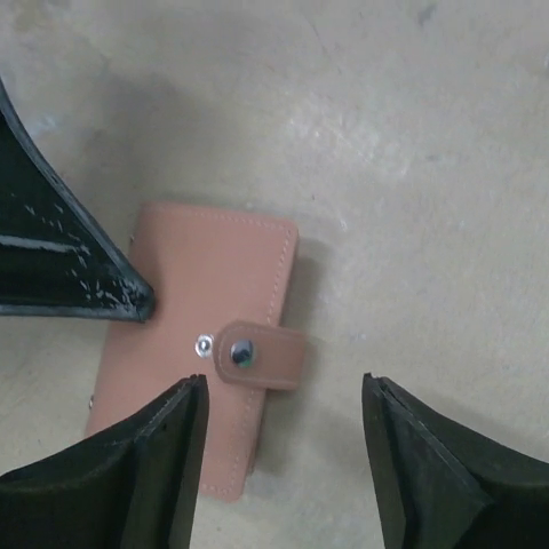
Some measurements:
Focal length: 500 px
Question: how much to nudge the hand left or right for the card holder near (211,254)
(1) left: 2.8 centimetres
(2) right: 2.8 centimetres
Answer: 1

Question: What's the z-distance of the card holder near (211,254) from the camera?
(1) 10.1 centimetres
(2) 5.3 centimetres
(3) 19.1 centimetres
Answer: 3

